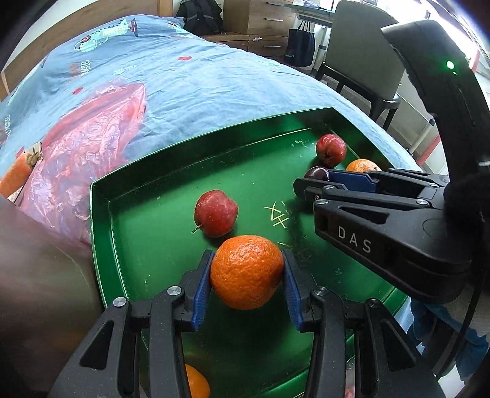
After swapping the positions of the smaller orange at column 359, row 165 and the small red fruit at column 216, row 212 in an editor, which side of the smaller orange at column 359, row 165 is the small red fruit at column 216, row 212 on, right or left?
right
To look directly at the smaller orange at column 359, row 165, should a person facing the camera head-on turn right or left?
left
